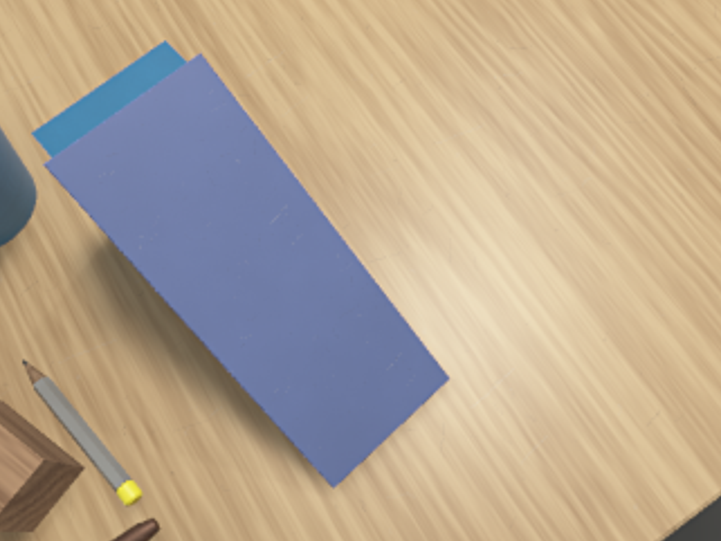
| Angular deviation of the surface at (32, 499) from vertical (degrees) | 0° |
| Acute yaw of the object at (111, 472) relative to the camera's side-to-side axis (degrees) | 47° |
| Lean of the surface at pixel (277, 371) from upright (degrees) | 56° |
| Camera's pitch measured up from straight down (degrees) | 20° |
